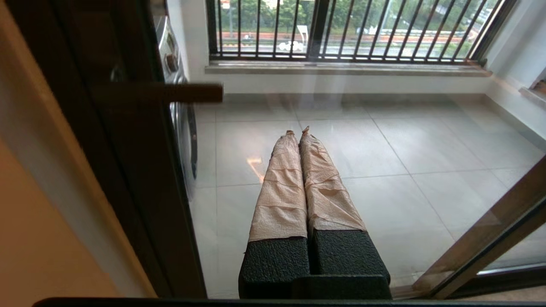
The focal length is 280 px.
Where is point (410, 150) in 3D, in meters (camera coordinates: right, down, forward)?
(0.977, -0.049, 1.990)

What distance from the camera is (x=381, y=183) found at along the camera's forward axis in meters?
1.729

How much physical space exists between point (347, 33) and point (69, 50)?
211.0cm

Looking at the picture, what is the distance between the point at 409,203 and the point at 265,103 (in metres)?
1.259

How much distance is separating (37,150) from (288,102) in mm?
2092

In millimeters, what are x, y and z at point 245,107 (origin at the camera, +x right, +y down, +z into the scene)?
(-226, -388, 2171)

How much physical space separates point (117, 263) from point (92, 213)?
124 mm

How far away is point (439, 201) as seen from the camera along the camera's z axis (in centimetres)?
166.5

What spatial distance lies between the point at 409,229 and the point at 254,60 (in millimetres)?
1569

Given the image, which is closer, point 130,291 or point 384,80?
point 130,291

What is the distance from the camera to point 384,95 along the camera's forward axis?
2.441 meters

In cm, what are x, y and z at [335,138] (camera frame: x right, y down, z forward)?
(44.5, -13.5, 200.9)

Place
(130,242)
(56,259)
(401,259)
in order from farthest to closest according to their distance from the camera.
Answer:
1. (401,259)
2. (130,242)
3. (56,259)

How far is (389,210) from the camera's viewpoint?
1.573 metres

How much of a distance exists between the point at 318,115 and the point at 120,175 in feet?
6.383

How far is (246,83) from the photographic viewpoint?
7.116 ft

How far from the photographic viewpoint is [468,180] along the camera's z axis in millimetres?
1775

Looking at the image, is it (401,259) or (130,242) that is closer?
(130,242)

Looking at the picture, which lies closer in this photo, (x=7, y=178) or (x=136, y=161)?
(x=7, y=178)

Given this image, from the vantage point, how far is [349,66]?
2.241 m

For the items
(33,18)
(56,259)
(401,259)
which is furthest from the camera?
(401,259)

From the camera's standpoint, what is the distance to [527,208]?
72.4 centimetres

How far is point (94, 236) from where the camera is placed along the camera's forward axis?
1.129ft
